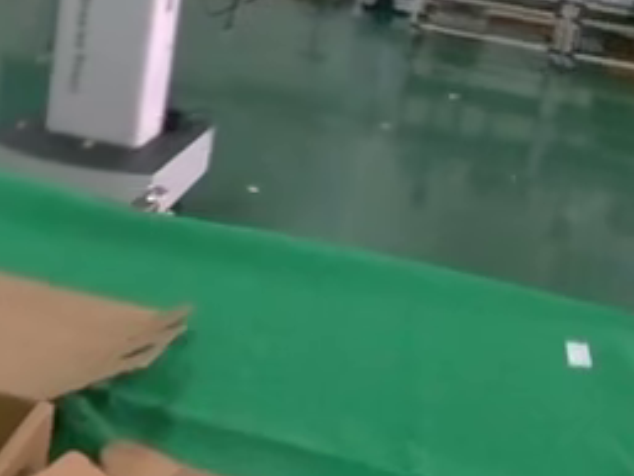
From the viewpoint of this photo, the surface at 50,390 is 50 cm away.
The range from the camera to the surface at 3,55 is 439 cm.
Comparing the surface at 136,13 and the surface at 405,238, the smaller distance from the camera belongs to the surface at 136,13.
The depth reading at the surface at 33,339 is 61 cm.
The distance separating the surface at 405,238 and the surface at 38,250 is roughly 247 cm.
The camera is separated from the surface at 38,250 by 76 cm.
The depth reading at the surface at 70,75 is 257 cm.
